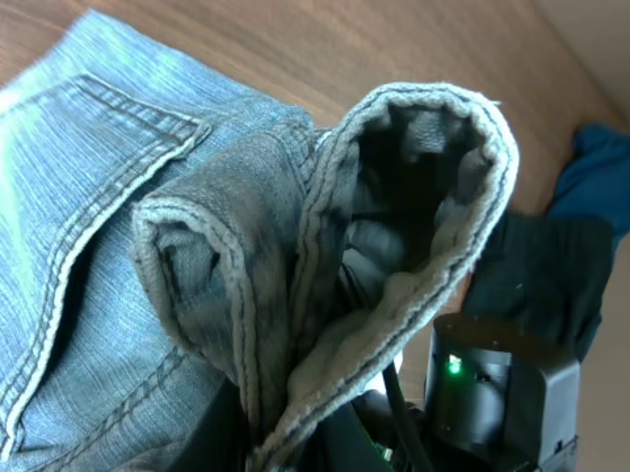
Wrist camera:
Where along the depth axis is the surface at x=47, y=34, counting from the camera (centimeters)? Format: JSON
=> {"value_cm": 24.0}
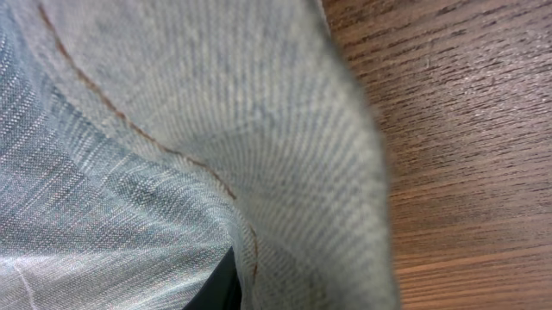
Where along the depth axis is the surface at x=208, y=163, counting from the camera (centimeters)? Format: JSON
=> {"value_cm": 7.5}
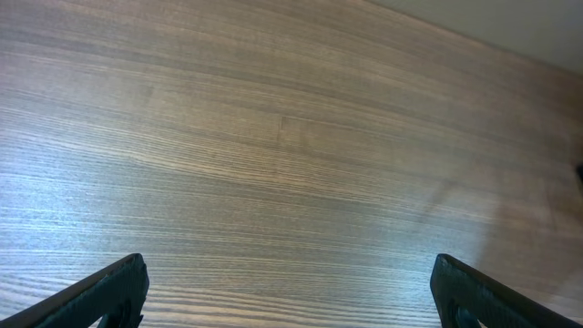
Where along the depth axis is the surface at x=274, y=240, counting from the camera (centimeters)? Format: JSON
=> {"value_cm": 33.6}
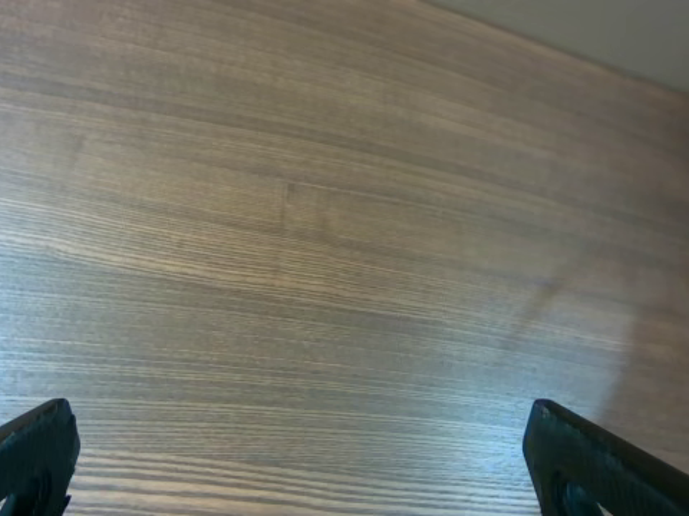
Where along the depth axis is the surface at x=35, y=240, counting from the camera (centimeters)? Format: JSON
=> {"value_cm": 30.2}
